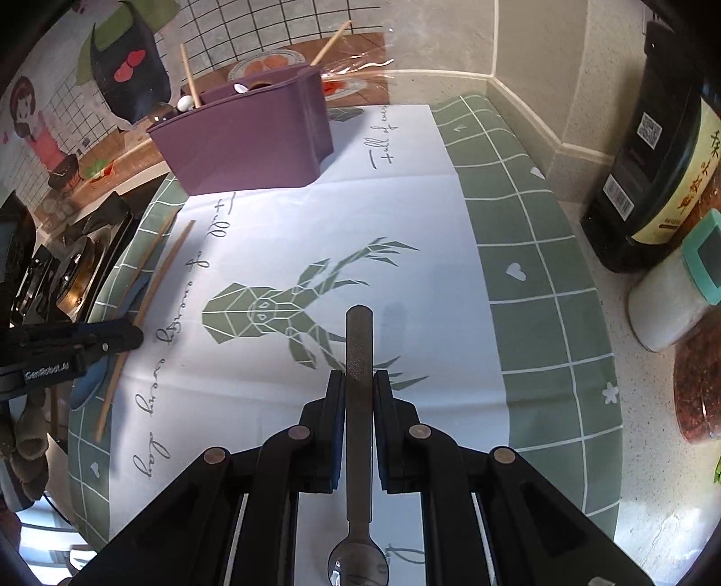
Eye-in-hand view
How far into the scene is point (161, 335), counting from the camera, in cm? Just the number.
18.8
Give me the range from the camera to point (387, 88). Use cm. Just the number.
28.7
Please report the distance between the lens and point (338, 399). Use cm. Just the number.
9.7
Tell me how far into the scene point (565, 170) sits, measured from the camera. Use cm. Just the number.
17.3
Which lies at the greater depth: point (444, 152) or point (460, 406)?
point (444, 152)
